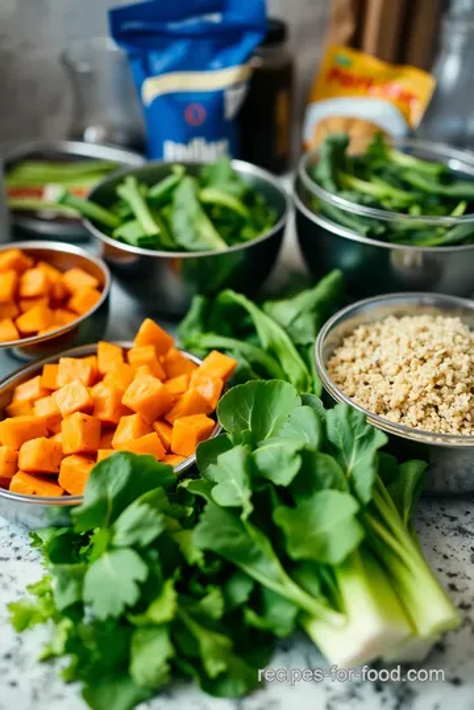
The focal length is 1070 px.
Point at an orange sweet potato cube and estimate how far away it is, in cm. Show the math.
Pixel: (34, 485)
Endpoints: (11, 480), (63, 492)
Size in the image = sqrt((63 - 11)^2 + (492 - 480)^2) = 53 px
Real size ≈ 4.0 cm
Depth = focal length * real size / size in the image = 1070 * 4.0 / 53 = 80.8 cm
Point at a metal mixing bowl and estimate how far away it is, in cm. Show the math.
Pixel: (190, 268)
Endpoints: (105, 260), (282, 234)
Size in the image = sqrt((282 - 105)^2 + (260 - 234)^2) = 179 px
Real size ≈ 16.1 cm
Depth = focal length * real size / size in the image = 1070 * 16.1 / 179 = 96.2 cm
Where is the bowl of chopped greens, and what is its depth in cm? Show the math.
Pixel: (186, 228)
Endpoints: (91, 233), (283, 225)
Size in the image = sqrt((283 - 91)^2 + (233 - 225)^2) = 192 px
Real size ≈ 17.8 cm
Depth = focal length * real size / size in the image = 1070 * 17.8 / 192 = 99.2 cm
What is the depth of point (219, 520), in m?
0.729
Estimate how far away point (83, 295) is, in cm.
94.3
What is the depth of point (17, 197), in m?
1.130
